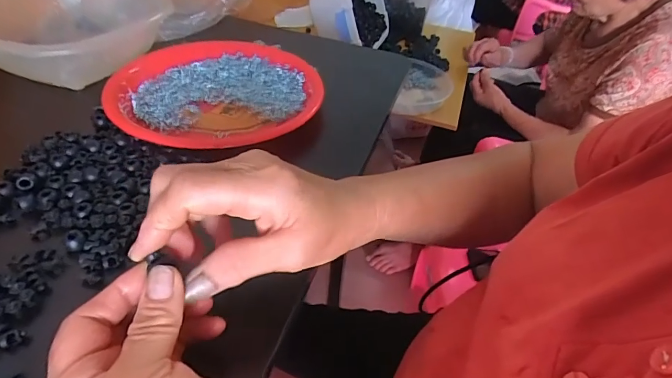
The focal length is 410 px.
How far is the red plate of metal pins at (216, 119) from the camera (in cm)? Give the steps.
Edge pixels: (100, 95), (324, 95)
Actual size ≈ 25.7 cm
Size in pixels = 324 - 100 = 224 px
Distance = focal length · actual size / size in pixels = 410 · 25.7 / 224 = 47.0 cm
